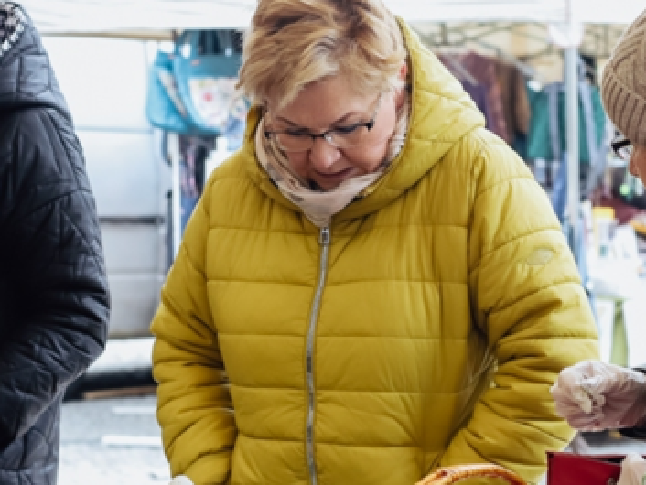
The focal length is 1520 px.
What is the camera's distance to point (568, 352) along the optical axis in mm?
1884

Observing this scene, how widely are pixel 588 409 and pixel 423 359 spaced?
304mm

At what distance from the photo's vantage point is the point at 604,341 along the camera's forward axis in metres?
6.45

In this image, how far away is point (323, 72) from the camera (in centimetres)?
184

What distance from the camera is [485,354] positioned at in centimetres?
200

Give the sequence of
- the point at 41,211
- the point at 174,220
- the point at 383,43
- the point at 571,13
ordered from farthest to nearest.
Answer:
the point at 174,220 > the point at 571,13 > the point at 41,211 > the point at 383,43

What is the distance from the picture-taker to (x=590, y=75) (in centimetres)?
829

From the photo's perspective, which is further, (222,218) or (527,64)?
(527,64)

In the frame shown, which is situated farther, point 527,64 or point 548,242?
point 527,64

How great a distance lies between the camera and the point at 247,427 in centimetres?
204

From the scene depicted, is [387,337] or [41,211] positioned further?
[41,211]

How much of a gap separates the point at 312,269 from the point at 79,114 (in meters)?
7.29

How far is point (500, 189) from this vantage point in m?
1.94

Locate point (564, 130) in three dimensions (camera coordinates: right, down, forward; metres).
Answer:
(1.27, -0.58, 7.98)

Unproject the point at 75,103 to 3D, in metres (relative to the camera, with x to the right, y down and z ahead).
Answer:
(-1.48, -0.83, 9.06)

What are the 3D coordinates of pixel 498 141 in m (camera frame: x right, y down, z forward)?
(0.24, -0.14, 2.04)

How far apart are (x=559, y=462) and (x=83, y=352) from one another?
3.42 feet

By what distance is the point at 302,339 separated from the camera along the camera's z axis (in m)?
1.97

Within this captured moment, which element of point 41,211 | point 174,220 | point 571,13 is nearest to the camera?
point 41,211

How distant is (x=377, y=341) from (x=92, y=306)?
65 cm

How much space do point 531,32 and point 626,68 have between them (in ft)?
24.9

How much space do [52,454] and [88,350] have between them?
229 millimetres

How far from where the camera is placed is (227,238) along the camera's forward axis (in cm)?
206
